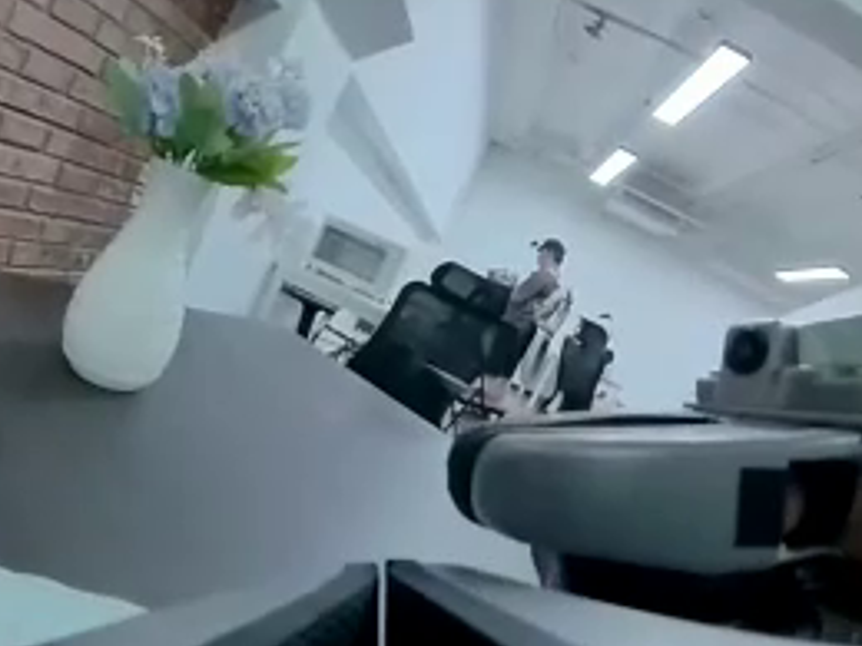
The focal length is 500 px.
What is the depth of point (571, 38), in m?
3.359
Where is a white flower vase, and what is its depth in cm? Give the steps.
Location: (124, 319)
Opposite edges: (100, 257), (183, 298)
Apparent span = sqrt((183 - 100)^2 + (298 - 257)^2) = 93 px
True span ≈ 8.0 cm
Depth = focal length * true span / apparent span = 500 * 8.0 / 93 = 43.0 cm
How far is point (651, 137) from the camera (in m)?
4.210
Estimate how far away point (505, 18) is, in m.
3.485
